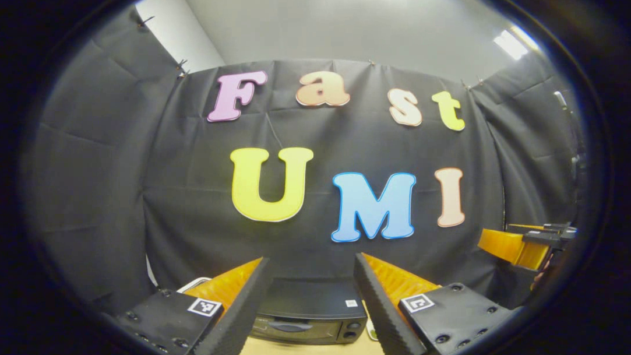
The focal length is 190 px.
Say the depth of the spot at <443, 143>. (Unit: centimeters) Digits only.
62.0
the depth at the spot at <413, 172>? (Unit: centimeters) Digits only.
63.0
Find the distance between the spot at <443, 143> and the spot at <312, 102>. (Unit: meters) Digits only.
0.567
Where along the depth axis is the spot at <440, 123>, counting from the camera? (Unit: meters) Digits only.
0.632
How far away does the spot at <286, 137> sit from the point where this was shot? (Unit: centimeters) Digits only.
68.3
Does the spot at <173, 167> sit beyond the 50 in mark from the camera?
No.
